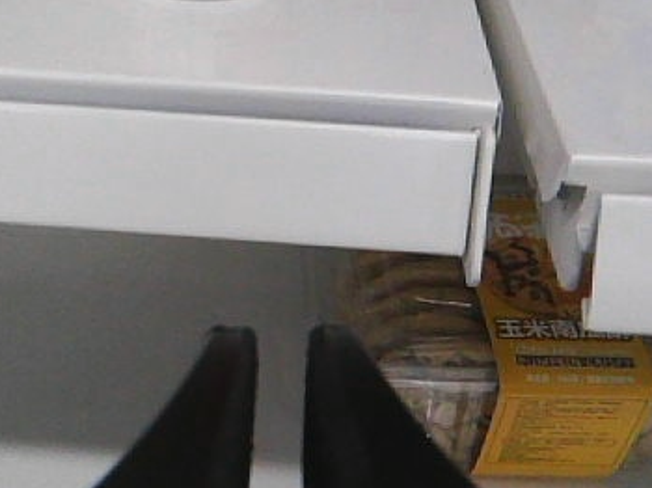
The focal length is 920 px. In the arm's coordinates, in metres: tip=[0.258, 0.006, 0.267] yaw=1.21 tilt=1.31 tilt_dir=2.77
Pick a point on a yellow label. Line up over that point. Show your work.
Yellow label: pixel (576, 388)
Spot straight below the gripper: (288, 397)
Error right in the picture ~ 0.146 m
Error up in the picture ~ 0.203 m
Picture right, in the arm's axes = (cos(yaw), sin(yaw)) = (cos(1.21), sin(1.21)) = (0.353, 0.936)
Picture up, in the arm's axes = (-sin(yaw), cos(yaw)) = (-0.936, 0.353)
Move = error right * picture right + error up * picture up = 0.146 * (0.353, 0.936) + 0.203 * (-0.936, 0.353) = (-0.138, 0.208) m
New position = tip + move = (0.258, 0.006) + (-0.138, 0.208) = (0.120, 0.214) m
Distance to move = sqrt((-0.138)**2 + 0.208**2) = 0.250 m
Lined up before the move (within 0.02 m)? 0.250 >= 0.02, so no
